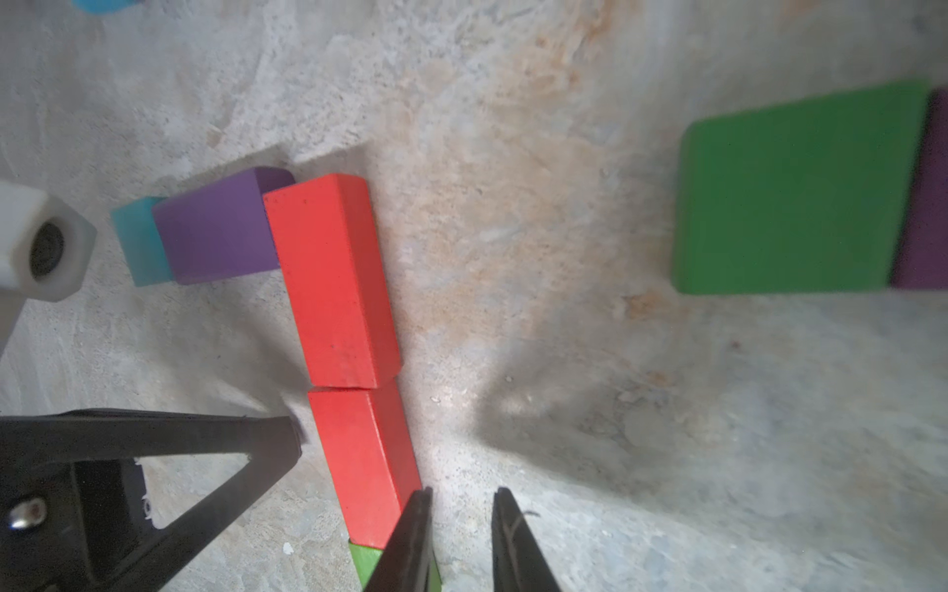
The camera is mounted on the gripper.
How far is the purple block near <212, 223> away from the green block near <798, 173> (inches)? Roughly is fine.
6 inches

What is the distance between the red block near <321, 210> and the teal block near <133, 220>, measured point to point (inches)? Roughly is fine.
4 inches

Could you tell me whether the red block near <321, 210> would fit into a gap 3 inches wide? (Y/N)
Y

